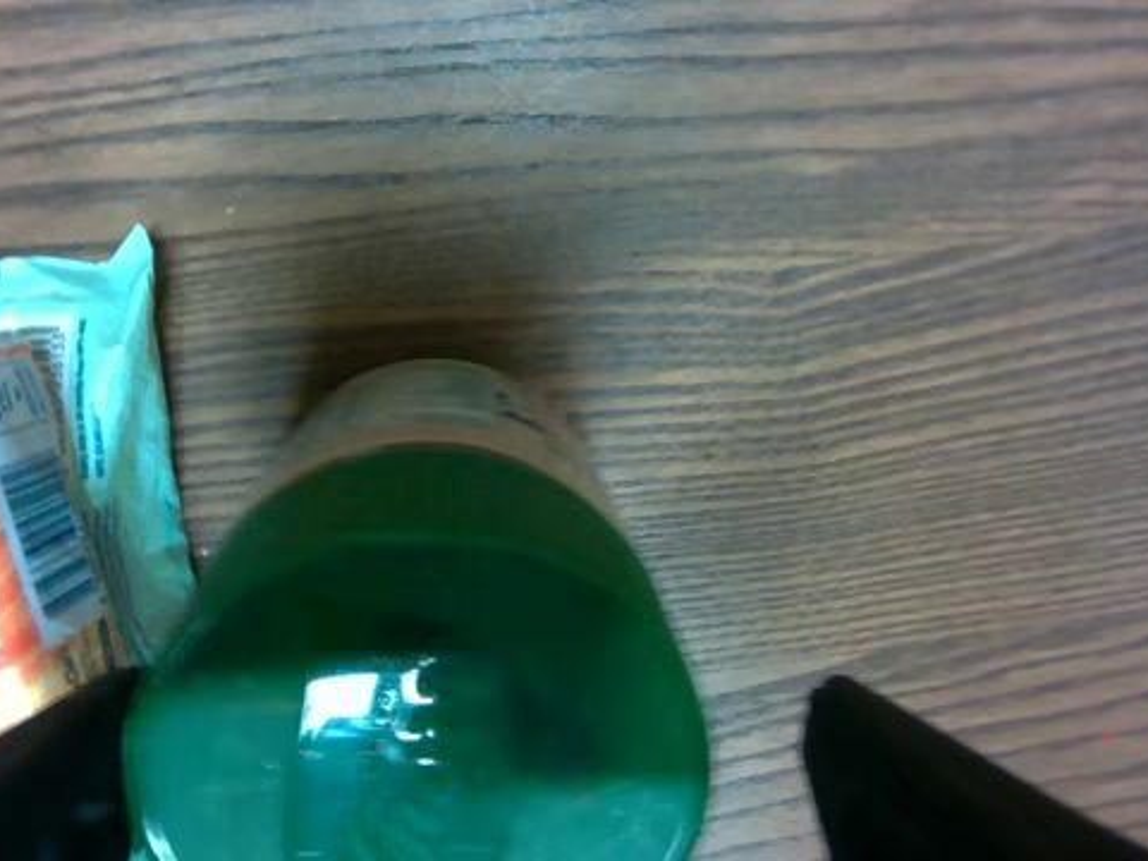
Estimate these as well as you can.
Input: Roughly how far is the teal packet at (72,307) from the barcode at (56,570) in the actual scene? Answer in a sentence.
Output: The distance is about 4.7 centimetres.
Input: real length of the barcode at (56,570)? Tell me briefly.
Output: 2.4 centimetres.
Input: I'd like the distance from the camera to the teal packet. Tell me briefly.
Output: Around 13.8 centimetres.
